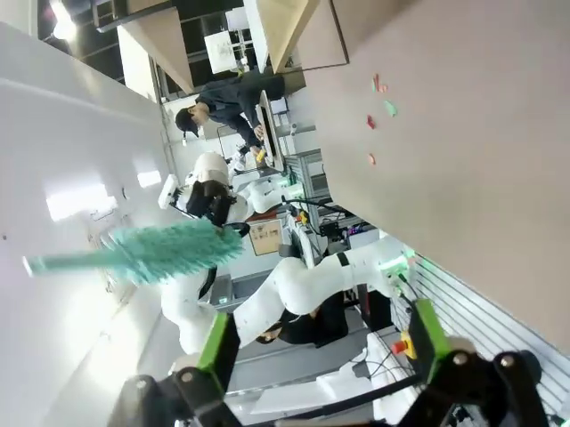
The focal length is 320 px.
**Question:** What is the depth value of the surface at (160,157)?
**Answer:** approx. 595.2 cm

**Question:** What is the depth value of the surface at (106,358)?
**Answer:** approx. 222.8 cm

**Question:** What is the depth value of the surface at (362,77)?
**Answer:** approx. 58.9 cm

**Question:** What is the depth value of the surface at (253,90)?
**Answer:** approx. 239.7 cm

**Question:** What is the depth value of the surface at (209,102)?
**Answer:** approx. 248.0 cm

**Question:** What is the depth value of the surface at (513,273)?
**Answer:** approx. 30.1 cm

